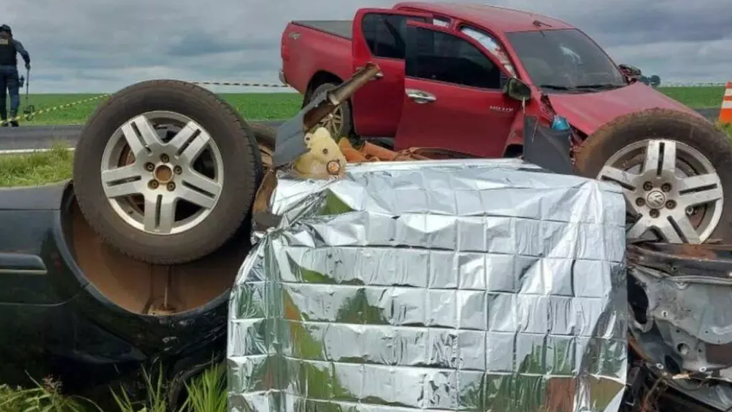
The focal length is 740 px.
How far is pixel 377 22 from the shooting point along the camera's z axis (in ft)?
22.2

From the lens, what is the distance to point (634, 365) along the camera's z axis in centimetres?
232

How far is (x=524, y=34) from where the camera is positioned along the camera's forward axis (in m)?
6.02

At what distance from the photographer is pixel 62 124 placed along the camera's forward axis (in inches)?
725

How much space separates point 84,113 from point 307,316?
28518mm

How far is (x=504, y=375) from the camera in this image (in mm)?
1970

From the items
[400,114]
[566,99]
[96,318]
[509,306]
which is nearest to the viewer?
[509,306]

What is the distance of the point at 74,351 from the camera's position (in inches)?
100

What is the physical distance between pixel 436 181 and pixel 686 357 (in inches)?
38.4

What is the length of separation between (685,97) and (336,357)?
169 ft

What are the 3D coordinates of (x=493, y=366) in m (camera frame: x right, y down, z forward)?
(0.34, 0.43, 1.97)

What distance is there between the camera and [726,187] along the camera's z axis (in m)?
3.40

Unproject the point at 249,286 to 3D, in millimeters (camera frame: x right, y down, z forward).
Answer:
(-336, 231, 2121)

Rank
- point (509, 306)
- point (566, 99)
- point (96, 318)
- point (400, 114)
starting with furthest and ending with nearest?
point (400, 114), point (566, 99), point (96, 318), point (509, 306)

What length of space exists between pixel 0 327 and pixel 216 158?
3.10ft

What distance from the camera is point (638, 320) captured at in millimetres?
2358

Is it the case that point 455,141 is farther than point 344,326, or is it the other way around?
point 455,141

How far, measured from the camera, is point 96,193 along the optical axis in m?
2.54

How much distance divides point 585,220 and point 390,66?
474 centimetres

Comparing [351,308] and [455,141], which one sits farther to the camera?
[455,141]

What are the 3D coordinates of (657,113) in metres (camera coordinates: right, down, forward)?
(1.32, -0.42, 3.39)

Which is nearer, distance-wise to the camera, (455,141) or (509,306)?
(509,306)

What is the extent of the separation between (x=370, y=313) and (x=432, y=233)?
0.91 ft
